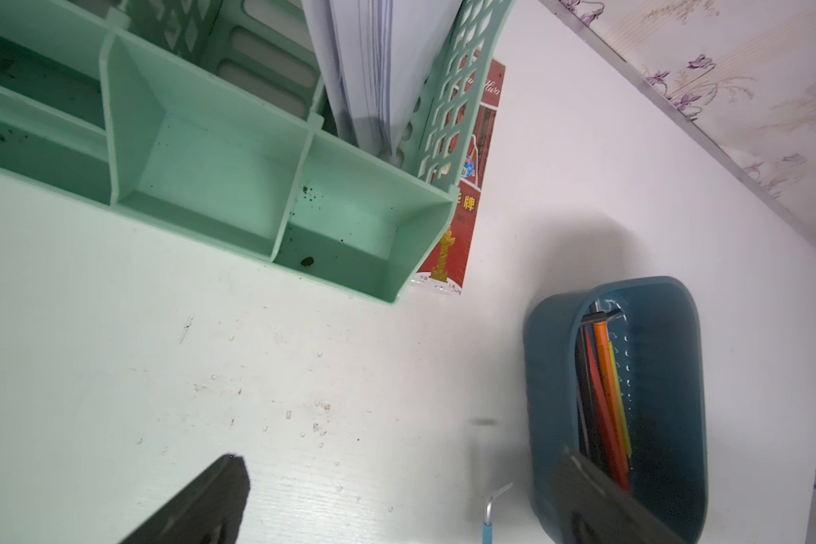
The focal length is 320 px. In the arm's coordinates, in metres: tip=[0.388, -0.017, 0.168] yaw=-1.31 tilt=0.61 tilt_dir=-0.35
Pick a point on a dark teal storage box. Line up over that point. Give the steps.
Dark teal storage box: pixel (655, 335)
Spot straight below the gripper: (322, 360)
Offset right in the image ≈ 0.324 m
Offset up in the image ≈ 0.006 m
Image right, in the arm's axes = (cos(yaw), sin(yaw)) = (cos(-1.31), sin(-1.31)) = (0.258, -0.966)
Image up, in the arm's axes = (-sin(yaw), cos(yaw)) = (0.966, 0.258)
Move = offset right · image right + offset up · image up = 0.324 · (0.258, -0.966) + 0.006 · (0.966, 0.258) = (0.089, -0.311) m
Target = tip + move = (0.388, -0.017) + (0.089, -0.311) = (0.477, -0.328) m
Distance to move = √(0.089² + (-0.311)²) = 0.323 m
Lined up already (within 0.02 m)? 0.323 ≥ 0.02, so no
